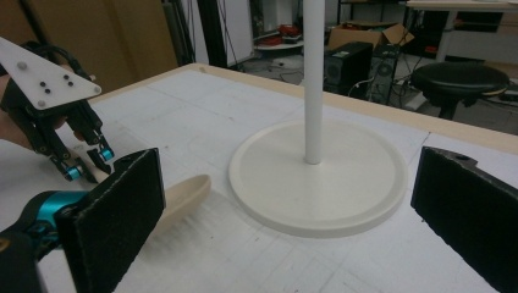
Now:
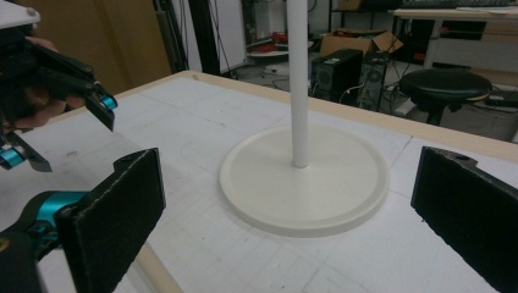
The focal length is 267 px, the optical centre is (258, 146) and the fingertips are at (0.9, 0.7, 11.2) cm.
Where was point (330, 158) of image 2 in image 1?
[344, 154]
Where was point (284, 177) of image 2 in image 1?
[295, 174]
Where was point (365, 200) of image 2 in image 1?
[383, 200]
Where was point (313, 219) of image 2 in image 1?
[327, 219]
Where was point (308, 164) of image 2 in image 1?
[321, 160]
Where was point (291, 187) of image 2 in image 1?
[303, 184]
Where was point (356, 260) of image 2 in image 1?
[374, 264]
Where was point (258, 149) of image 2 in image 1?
[268, 144]
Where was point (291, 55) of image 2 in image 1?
[306, 49]
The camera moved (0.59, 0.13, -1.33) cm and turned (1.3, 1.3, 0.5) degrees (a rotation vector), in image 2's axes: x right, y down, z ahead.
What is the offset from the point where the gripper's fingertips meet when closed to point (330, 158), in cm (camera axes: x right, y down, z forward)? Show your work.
Match in image 1: (344, 154)
Lens distortion: small
With the camera's turn undone = (344, 154) rotated by (-1.3, -1.3, -0.5) degrees = (338, 159)
Parallax in x = 338 − 330 = 8 px, too small to triangulate
Depth by eye ≈ 34.1 cm
Right of the camera = (x − centre x) × depth / focal length = (330 − 258) × 34.1 / 267 = 9.2 cm
Down from the camera = (y − centre y) × depth / focal length = (158 − 146) × 34.1 / 267 = 1.5 cm
Offset = (right, down, depth) − fingertips = (9.2, 1.5, 34.1) − (0.9, 0.7, 11.2) = (8.3, 0.8, 22.9) cm
Between the fingers? no
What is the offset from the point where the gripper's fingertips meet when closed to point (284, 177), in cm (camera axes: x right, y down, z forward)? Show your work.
Match in image 1: (295, 174)
Lens distortion: small
With the camera's turn undone = (295, 174) rotated by (-1.3, -1.3, -0.5) degrees = (289, 180)
Parallax in x = 289 − 284 = 5 px, too small to triangulate
Depth by eye ≈ 31.8 cm
Right of the camera = (x − centre x) × depth / focal length = (284 − 258) × 31.8 / 267 = 3.1 cm
Down from the camera = (y − centre y) × depth / focal length = (177 − 146) × 31.8 / 267 = 3.7 cm
Offset = (right, down, depth) − fingertips = (3.1, 3.7, 31.8) − (0.9, 0.7, 11.2) = (2.2, 3.0, 20.6) cm
Between the fingers? no
